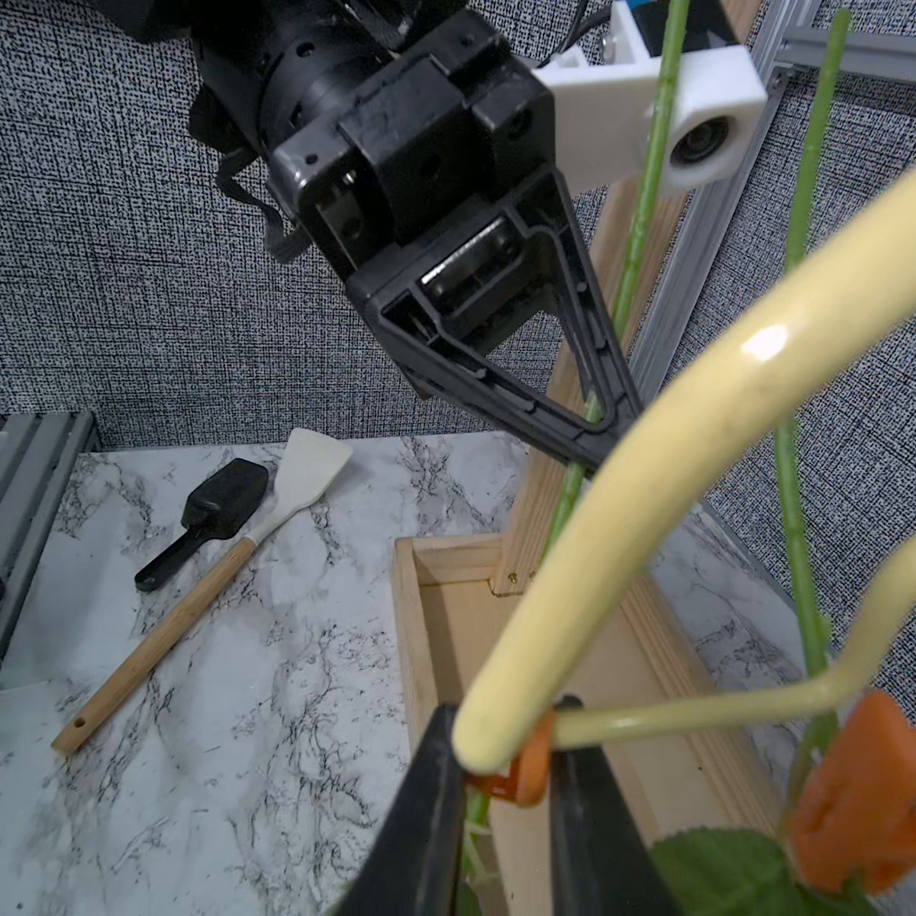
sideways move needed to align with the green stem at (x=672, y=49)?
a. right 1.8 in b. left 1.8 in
a.

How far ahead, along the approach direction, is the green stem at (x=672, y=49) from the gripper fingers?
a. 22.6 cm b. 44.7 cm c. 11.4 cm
c.

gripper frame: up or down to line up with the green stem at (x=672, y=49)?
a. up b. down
a.

